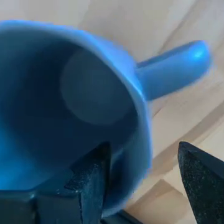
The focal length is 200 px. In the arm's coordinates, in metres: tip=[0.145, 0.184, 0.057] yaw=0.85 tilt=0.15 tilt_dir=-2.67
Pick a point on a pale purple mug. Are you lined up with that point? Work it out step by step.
Pale purple mug: at (42, 106)
Where the gripper would land: (143, 149)
Offset right in the picture ≈ -0.076 m
Offset up in the picture ≈ 0.013 m
Picture right, in the arm's axes = (cos(yaw), sin(yaw)) = (cos(0.85), sin(0.85)) = (0.660, 0.751)
Picture up, in the arm's axes = (-sin(yaw), cos(yaw)) = (-0.751, 0.660)
Move = offset right * picture right + offset up * picture up = -0.076 * (0.660, 0.751) + 0.013 * (-0.751, 0.660) = (-0.060, -0.048) m
Target = tip + move = (0.145, 0.184) + (-0.060, -0.048) = (0.085, 0.136) m
Distance to move = sqrt((-0.060)^2 + (-0.048)^2) = 0.077 m
Lined up (within 0.02 m)? 0.077 >= 0.02, so no
